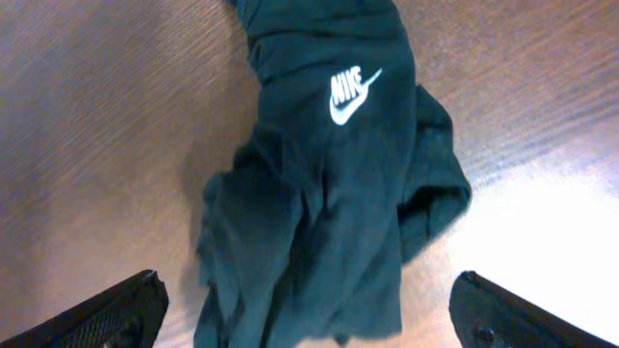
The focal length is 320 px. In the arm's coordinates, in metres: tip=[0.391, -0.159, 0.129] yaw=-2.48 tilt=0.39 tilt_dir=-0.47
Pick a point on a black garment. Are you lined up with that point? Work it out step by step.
Black garment: at (344, 188)
Going straight down, the gripper lands at: (331, 226)
Error right in the picture ≈ 0.007 m
Error up in the picture ≈ 0.021 m
Picture right, in the arm's axes = (cos(yaw), sin(yaw)) = (cos(-2.48), sin(-2.48)) = (-0.789, -0.614)
Picture up, in the arm's axes = (-sin(yaw), cos(yaw)) = (0.614, -0.789)
Move = error right * picture right + error up * picture up = 0.007 * (-0.789, -0.614) + 0.021 * (0.614, -0.789) = (0.007, -0.021) m
Goal = tip + move = (0.391, -0.159) + (0.007, -0.021) = (0.398, -0.180) m
Distance to move = sqrt(0.007^2 + (-0.021)^2) = 0.022 m
Lined up (within 0.02 m)? 0.022 >= 0.02, so no
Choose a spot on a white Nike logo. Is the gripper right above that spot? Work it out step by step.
White Nike logo: at (346, 86)
Going straight down, the gripper lands at: (331, 226)
Error right in the picture ≈ 0.007 m
Error up in the picture ≈ 0.076 m
Picture right, in the arm's axes = (cos(yaw), sin(yaw)) = (cos(-2.48), sin(-2.48)) = (-0.789, -0.614)
Picture up, in the arm's axes = (-sin(yaw), cos(yaw)) = (0.614, -0.789)
Move = error right * picture right + error up * picture up = 0.007 * (-0.789, -0.614) + 0.076 * (0.614, -0.789) = (0.041, -0.064) m
Goal = tip + move = (0.391, -0.159) + (0.041, -0.064) = (0.432, -0.223) m
Distance to move = sqrt(0.041^2 + (-0.064)^2) = 0.076 m
Lined up (within 0.02 m)? 0.076 >= 0.02, so no
